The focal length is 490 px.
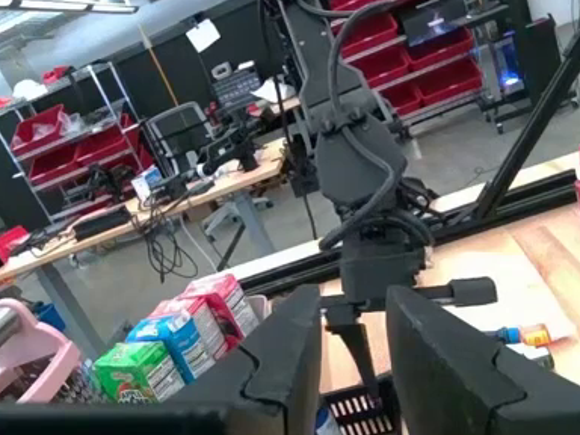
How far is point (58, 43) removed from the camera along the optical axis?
4697 mm

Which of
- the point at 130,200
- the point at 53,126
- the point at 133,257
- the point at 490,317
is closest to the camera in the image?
the point at 490,317

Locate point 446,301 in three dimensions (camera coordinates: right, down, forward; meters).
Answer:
(0.125, 0.067, 0.385)

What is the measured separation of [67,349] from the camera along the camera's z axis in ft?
1.334

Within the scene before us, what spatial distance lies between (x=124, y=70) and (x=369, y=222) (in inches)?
193.89

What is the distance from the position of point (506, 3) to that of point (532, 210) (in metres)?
3.521

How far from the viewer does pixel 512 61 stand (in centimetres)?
387.7

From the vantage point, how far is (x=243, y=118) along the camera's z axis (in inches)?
92.20

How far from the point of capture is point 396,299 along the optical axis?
0.098 metres

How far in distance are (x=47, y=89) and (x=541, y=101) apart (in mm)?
4970

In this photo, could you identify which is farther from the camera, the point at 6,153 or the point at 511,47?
the point at 6,153

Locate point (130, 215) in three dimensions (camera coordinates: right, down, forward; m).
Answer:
(-0.726, -0.010, 2.269)

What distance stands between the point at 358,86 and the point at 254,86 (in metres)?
4.538

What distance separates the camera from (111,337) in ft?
10.168

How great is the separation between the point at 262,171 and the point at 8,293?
198.2 cm

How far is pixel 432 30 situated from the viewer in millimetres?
3988

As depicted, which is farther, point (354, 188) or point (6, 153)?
point (6, 153)

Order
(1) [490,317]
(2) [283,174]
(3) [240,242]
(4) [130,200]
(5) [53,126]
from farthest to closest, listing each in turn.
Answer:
(5) [53,126] > (3) [240,242] > (4) [130,200] > (2) [283,174] > (1) [490,317]

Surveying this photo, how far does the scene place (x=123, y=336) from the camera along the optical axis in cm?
307.8

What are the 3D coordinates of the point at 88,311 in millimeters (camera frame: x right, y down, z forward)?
(-1490, 700, 3663)

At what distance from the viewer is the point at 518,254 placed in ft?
2.023

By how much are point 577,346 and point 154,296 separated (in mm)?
3271
